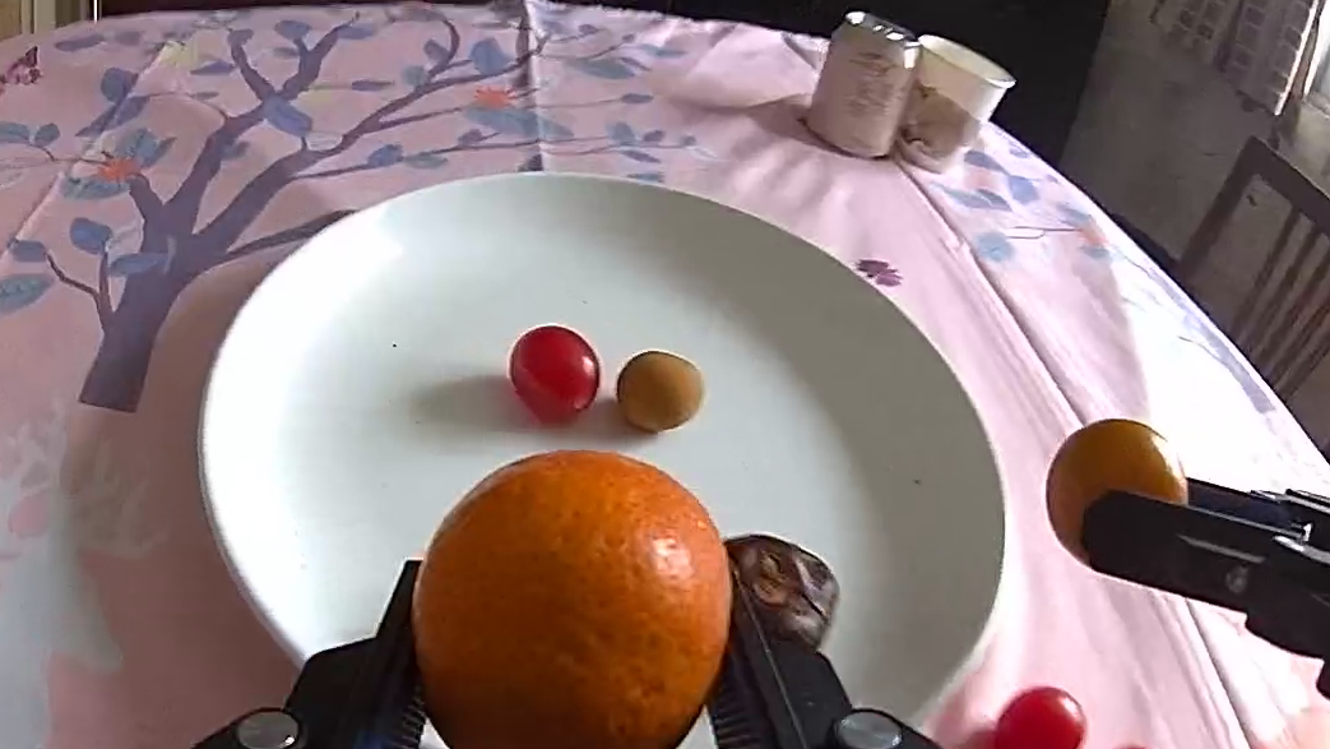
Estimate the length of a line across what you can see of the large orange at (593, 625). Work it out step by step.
Physical span ≈ 4.0 cm
Opposite edges: (413, 625), (727, 625)
Span in the image = 727 - 413 = 314 px
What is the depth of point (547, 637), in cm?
8.3
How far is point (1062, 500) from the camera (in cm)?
15.3
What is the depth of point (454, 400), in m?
0.27
